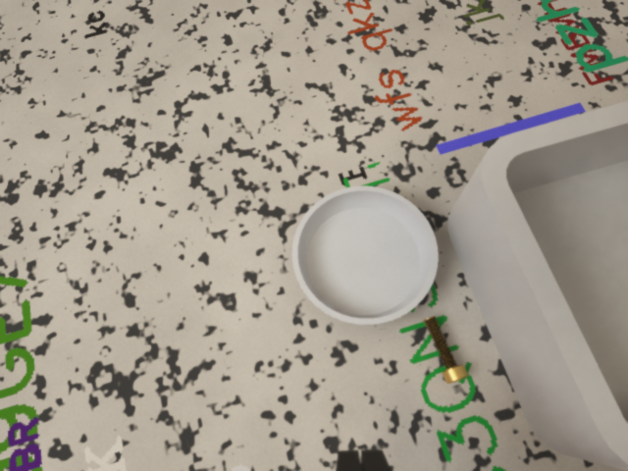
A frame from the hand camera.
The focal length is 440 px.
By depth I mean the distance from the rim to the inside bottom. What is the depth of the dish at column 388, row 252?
1cm

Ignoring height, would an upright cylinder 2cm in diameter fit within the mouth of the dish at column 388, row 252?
yes

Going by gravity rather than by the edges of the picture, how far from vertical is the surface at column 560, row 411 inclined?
0 degrees

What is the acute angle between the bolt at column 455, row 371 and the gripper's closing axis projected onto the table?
71 degrees

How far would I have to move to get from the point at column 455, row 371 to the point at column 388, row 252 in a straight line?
5cm

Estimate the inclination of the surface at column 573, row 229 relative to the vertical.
90 degrees

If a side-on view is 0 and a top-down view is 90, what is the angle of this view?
70 degrees

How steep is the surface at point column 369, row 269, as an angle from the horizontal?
0 degrees

